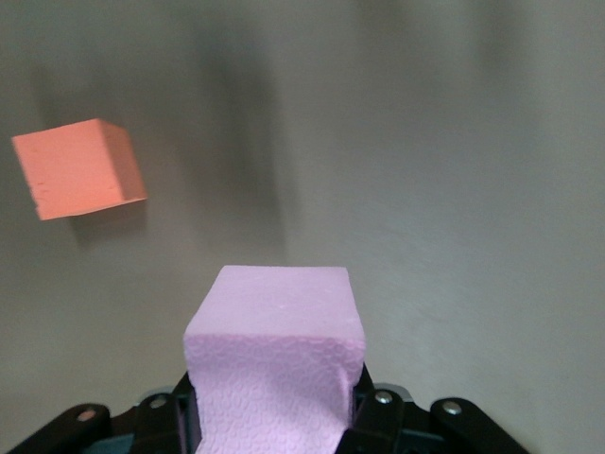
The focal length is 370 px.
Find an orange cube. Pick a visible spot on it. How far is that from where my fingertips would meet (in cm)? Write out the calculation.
Where the fingertips would meet: at (280, 361), depth: about 16.4 cm
Orange cube: at (81, 169), depth: about 26.4 cm
Ahead = object depth - fingertip depth = 26.4 - 16.4 = 10.0 cm
Right of the fingertips: about -15.2 cm
Down from the fingertips: about -10.3 cm
Straight-line distance = sqrt(ahead^2 + right^2 + down^2) = sqrt(10.0^2 + (-15.2)^2 + (-10.3)^2) = 20.9 cm
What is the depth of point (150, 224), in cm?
32.8
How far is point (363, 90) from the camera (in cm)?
30.7
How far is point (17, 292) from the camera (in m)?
0.339
